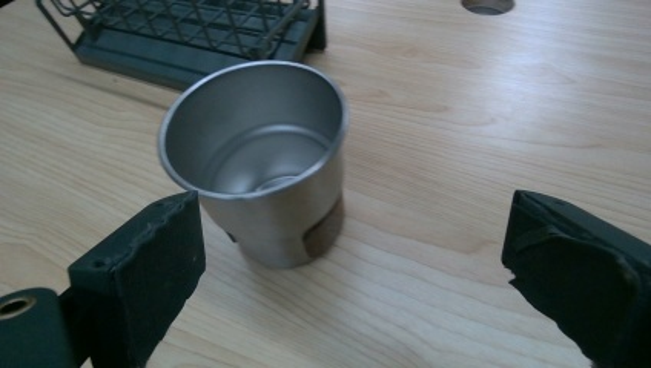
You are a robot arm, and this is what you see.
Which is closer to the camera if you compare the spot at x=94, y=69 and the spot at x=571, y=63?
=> The spot at x=571, y=63 sits closer.
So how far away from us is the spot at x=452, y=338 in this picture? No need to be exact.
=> The depth is 159 millimetres.
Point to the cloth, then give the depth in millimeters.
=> I don't see any cloth in this image.
